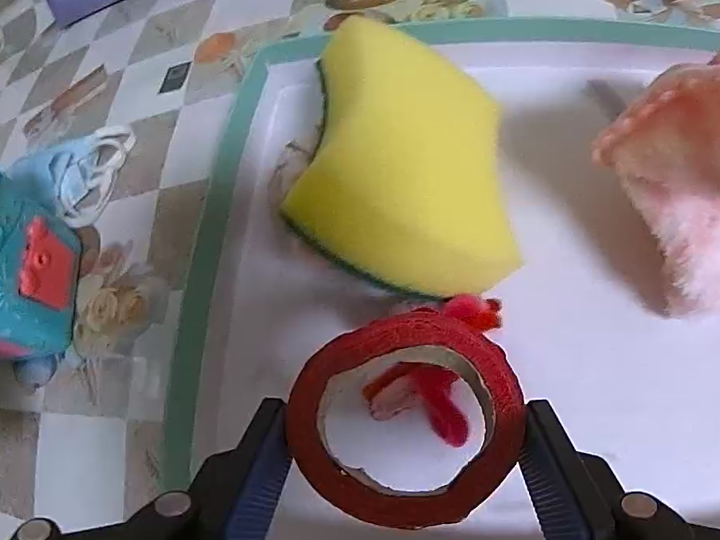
As the camera sees it, on which side, right or left, is the face mask free to be touched without a sideways swipe also catching the yellow-green sponge? Left.
If a sonar at the camera pinged, whose echo would come back last, the face mask or the yellow-green sponge? The face mask.
If this photo were turned upside down, which would then appear lower in it: the face mask or the red tape roll? The face mask.
Stretching a string straight from the camera to each, which of the face mask or the yellow-green sponge needs more string? The face mask.
Scanning the image right to left, which of the face mask or the red tape roll would the arm reach last? The face mask.
